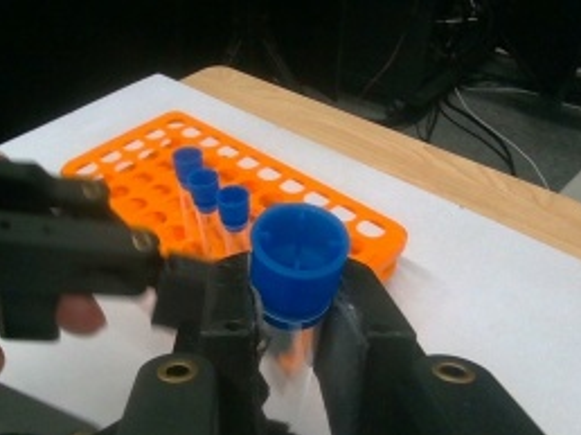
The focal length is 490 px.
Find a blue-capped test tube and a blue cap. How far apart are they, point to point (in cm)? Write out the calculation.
Blue-capped test tube: pixel (233, 194), depth ≈ 23.6 cm
Blue cap: pixel (300, 235), depth ≈ 7.4 cm
Offset in the image plane ≈ 3.3 cm
Depth offset = 23.6 - 7.4 = 16.2 cm
Distance = √(offset in the image plane² + depth offset²) = √(3.3² + 16.2²) = 16.5 cm
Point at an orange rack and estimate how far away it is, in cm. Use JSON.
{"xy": [131, 161], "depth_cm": 38.5}
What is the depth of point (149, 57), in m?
1.337
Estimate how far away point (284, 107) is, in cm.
56.2
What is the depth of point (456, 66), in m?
1.709
